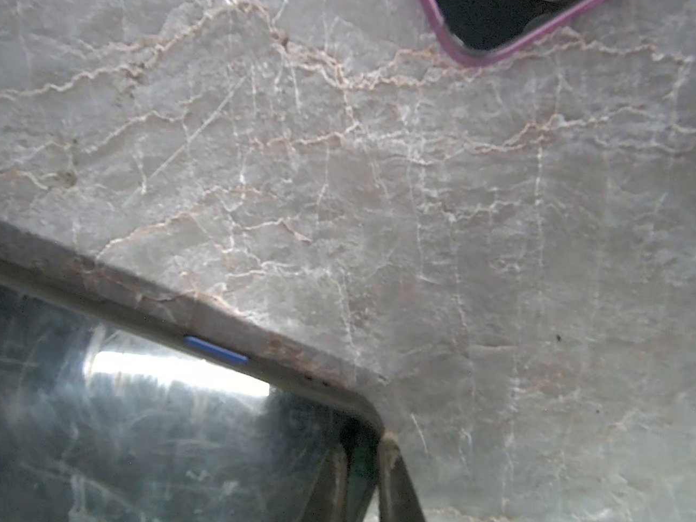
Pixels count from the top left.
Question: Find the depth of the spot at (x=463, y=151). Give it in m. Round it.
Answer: Approximately 0.09 metres.

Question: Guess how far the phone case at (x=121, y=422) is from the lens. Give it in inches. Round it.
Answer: Roughly 4 inches from the viewpoint.

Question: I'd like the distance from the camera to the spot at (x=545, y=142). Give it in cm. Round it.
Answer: Looks like 9 centimetres.

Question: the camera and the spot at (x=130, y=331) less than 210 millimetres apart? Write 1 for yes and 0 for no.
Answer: 1

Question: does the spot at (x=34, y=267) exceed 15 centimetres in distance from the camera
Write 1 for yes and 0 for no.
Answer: 0

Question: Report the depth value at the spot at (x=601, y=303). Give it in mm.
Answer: Roughly 96 millimetres.

